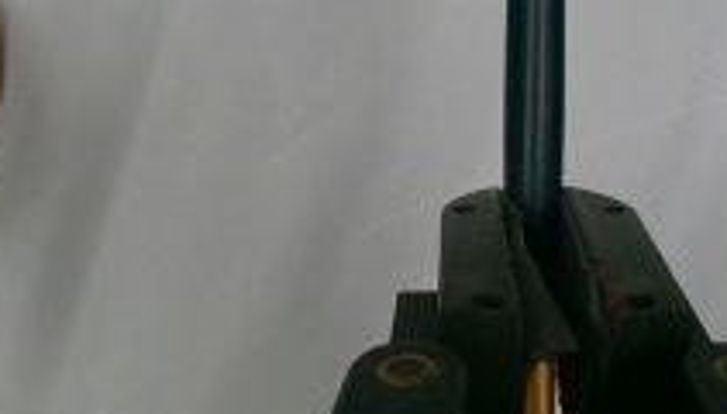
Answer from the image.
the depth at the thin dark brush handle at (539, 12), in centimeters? about 9.8cm
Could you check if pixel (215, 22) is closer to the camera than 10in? yes
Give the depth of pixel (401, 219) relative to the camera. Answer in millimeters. about 182mm
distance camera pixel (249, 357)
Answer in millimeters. about 193mm
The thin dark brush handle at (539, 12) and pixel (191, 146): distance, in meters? about 0.111m
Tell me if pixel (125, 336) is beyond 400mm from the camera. no
